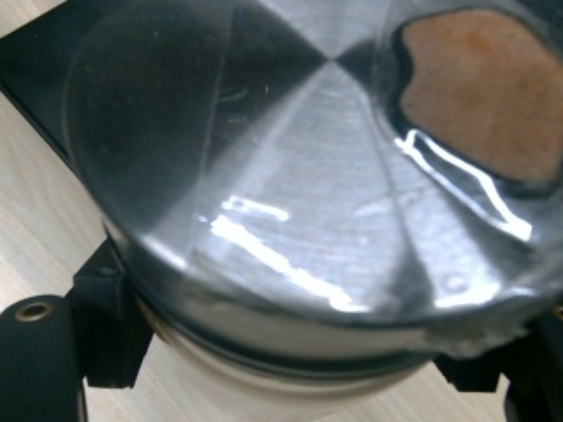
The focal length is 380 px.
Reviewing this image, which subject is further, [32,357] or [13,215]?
[13,215]

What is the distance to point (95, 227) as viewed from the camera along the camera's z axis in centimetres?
32.3

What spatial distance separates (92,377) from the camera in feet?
0.244

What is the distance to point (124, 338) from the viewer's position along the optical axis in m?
0.075

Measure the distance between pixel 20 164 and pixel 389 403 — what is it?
0.384m

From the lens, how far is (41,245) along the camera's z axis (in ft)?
1.013

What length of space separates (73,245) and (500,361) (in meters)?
0.326

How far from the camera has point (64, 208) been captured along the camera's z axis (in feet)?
1.052

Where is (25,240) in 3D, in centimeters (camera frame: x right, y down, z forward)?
(-21.9, 2.5, 30.6)

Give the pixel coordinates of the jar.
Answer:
(294, 176)

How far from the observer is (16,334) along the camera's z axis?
60 mm

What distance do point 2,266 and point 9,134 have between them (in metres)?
0.120

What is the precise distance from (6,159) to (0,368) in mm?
341

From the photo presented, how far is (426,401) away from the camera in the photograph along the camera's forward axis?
34.1cm

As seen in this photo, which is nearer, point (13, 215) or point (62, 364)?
point (62, 364)

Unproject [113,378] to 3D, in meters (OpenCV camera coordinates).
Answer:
(-0.034, 0.034, 0.075)

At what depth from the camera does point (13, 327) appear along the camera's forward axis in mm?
61
